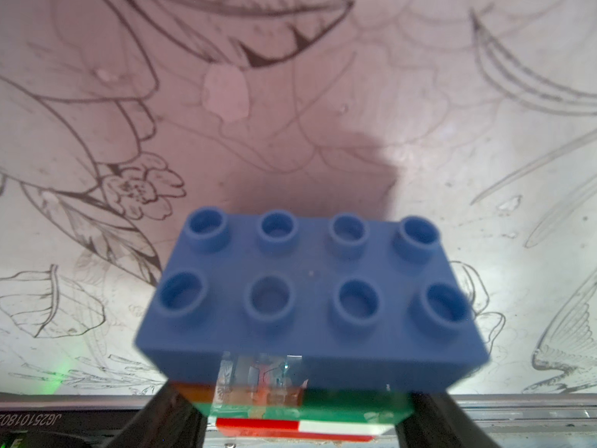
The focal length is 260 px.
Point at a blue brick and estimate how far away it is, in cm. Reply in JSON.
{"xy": [341, 292], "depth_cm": 5.5}
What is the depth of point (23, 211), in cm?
8.3
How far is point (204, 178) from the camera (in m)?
0.08
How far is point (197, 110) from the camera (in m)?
0.07
